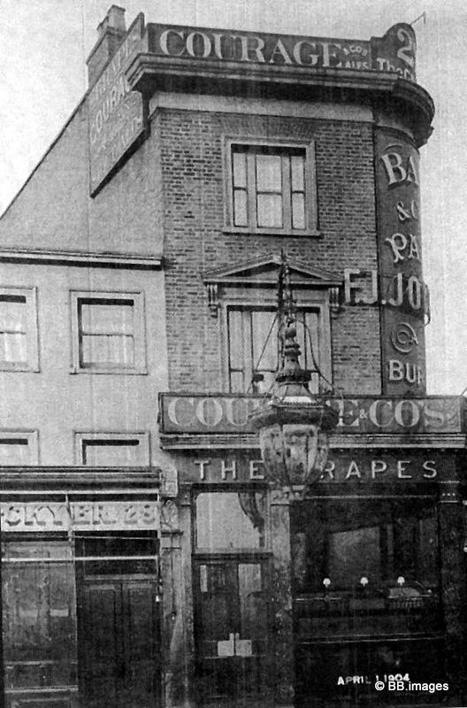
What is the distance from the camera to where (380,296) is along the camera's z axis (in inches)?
480

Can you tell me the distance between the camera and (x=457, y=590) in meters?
11.9

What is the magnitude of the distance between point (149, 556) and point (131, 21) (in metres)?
5.95

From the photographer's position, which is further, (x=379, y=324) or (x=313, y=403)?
(x=379, y=324)

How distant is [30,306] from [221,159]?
2.75 metres

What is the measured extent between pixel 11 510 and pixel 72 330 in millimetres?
2061

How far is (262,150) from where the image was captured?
12156 millimetres

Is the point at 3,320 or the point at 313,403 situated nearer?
the point at 313,403

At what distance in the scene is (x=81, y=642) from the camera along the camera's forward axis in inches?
440

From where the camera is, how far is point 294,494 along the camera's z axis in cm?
882

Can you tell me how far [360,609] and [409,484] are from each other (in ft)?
5.13

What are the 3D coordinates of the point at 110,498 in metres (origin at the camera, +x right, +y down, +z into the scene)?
(-1.36, 1.60, 11.52)

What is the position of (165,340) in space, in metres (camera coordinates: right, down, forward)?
(-0.76, -0.15, 11.77)

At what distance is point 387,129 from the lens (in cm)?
1254

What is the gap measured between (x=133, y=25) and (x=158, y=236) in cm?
237

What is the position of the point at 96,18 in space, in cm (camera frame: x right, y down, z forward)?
(-136, -334, 1037)

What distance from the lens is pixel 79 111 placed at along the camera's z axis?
12078 millimetres

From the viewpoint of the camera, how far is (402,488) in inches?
481

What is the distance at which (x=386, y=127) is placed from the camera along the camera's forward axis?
12539 millimetres

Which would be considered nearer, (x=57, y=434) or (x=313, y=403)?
(x=313, y=403)

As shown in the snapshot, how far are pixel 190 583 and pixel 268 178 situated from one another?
470cm
